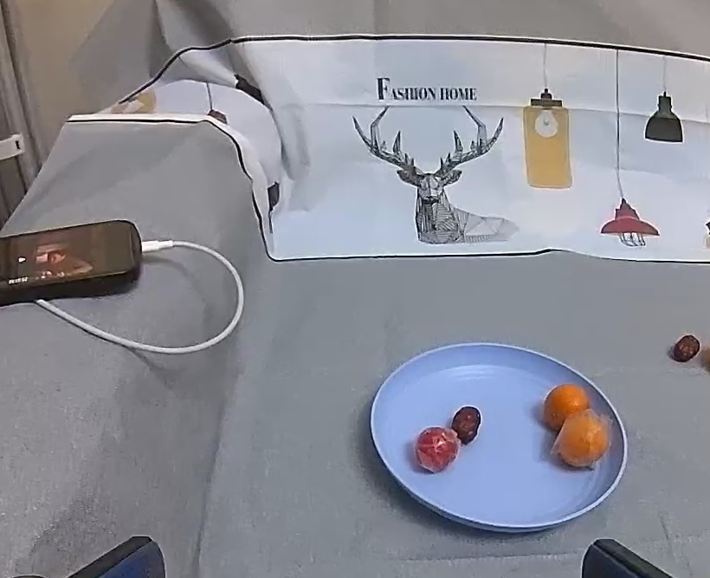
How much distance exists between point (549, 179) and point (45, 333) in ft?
2.121

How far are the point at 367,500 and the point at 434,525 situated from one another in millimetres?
52

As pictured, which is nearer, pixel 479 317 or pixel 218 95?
pixel 479 317

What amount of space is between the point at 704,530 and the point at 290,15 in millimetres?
725

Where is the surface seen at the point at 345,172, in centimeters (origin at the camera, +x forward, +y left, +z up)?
(80.4, 1.2, 14.7)

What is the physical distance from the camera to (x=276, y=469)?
1.549 ft

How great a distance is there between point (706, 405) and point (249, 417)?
40.7 centimetres

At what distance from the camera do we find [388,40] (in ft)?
2.579

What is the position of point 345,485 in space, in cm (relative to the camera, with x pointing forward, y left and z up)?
(45.8, 0.8, -14.4)

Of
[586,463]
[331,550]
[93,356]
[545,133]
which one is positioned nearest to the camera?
[93,356]

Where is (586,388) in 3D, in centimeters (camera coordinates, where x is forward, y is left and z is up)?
(50.8, -19.3, -7.9)

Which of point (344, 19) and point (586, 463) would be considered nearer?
point (586, 463)

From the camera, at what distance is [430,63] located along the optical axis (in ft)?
2.607

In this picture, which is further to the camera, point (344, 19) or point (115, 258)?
point (344, 19)

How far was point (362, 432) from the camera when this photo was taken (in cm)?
50.2

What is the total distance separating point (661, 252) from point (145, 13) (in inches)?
29.36

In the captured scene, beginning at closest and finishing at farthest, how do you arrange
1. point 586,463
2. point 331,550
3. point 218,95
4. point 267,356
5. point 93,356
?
point 93,356, point 331,550, point 586,463, point 267,356, point 218,95

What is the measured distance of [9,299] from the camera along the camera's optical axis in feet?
1.232

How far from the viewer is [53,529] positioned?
10.66 inches

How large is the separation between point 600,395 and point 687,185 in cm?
46.0

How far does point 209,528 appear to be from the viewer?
0.419 m

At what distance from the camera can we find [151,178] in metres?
0.529

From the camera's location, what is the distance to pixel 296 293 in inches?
26.64
